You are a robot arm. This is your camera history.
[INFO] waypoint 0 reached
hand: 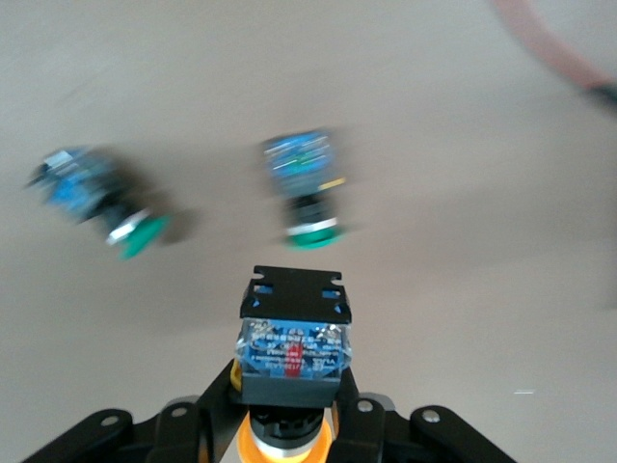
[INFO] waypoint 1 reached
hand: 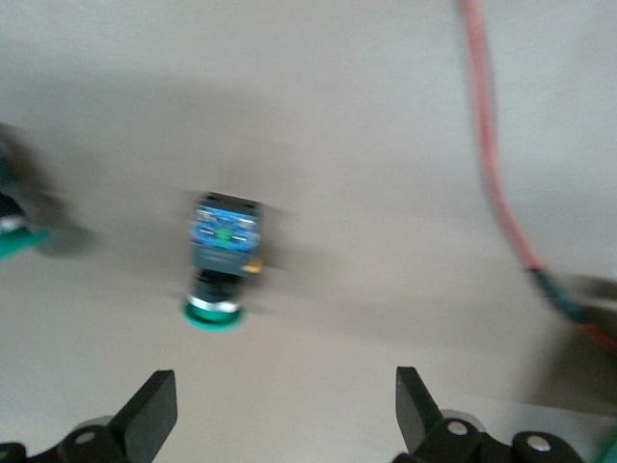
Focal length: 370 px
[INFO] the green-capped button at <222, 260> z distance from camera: 8.5 inches
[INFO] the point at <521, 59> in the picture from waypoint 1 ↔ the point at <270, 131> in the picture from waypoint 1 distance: 5.7 inches
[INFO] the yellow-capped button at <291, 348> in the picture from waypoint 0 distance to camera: 4.7 inches
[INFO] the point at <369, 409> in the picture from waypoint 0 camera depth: 4.5 inches
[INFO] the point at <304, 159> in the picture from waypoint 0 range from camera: 9.4 inches
